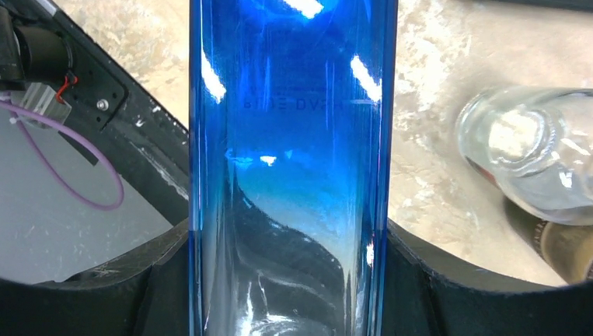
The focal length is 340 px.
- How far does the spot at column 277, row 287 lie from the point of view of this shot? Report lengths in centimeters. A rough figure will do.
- 11 cm
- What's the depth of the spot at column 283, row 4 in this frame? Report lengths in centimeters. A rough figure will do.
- 10 cm
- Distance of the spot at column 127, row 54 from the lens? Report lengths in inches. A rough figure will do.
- 16 in
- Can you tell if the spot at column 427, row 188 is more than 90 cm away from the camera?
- no
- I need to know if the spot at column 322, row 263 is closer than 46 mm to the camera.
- no
